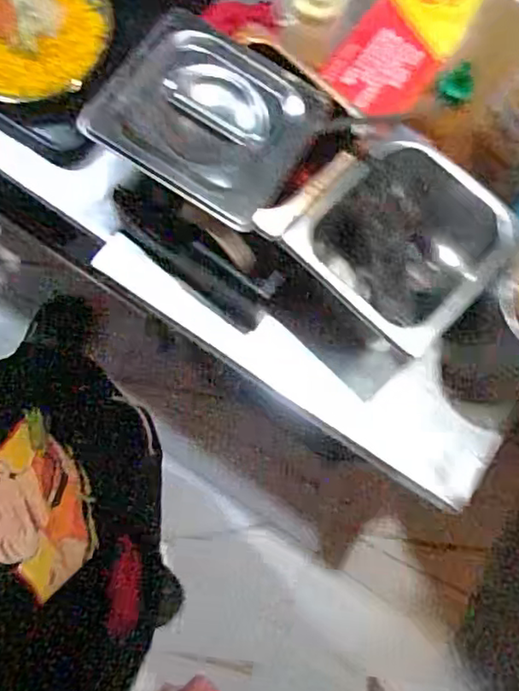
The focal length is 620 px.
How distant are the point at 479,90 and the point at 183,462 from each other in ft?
3.615

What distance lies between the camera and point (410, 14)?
2.184 feet

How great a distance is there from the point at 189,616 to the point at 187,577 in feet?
0.281

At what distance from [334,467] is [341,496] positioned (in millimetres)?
73

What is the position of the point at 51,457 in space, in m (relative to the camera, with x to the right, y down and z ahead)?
(-0.136, 0.073, 0.411)

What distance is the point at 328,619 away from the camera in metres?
1.446

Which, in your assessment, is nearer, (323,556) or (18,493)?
(18,493)

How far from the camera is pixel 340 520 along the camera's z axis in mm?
1470

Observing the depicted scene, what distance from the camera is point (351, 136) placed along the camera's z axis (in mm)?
568

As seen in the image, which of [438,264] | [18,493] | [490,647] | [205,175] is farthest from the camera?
[490,647]

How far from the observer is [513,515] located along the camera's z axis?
4.533ft

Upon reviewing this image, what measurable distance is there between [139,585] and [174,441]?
0.877 metres

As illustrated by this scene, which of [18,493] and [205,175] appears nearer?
[18,493]

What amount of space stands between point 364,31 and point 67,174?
0.373 m

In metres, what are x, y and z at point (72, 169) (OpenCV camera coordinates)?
(-0.221, -0.208, 0.722)

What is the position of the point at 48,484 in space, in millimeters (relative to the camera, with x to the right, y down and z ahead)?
(-135, 88, 402)

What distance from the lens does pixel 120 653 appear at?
0.581m

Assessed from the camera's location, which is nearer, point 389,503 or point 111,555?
point 111,555

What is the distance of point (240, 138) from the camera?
58.2 centimetres

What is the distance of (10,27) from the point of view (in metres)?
0.720

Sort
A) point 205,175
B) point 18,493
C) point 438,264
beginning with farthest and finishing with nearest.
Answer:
point 438,264, point 205,175, point 18,493

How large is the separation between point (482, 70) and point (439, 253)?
19.4 cm

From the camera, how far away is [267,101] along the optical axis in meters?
0.577
